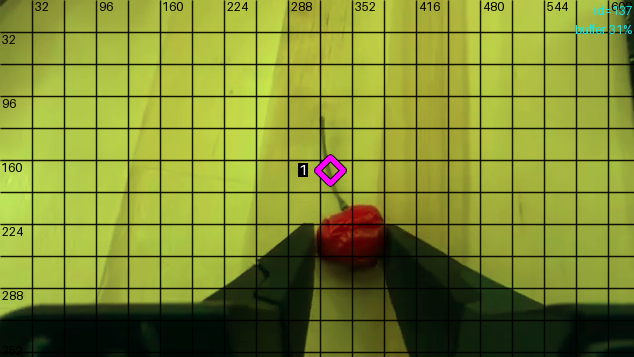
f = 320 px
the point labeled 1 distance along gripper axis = 1.5 cm
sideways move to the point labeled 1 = 0.6 cm left
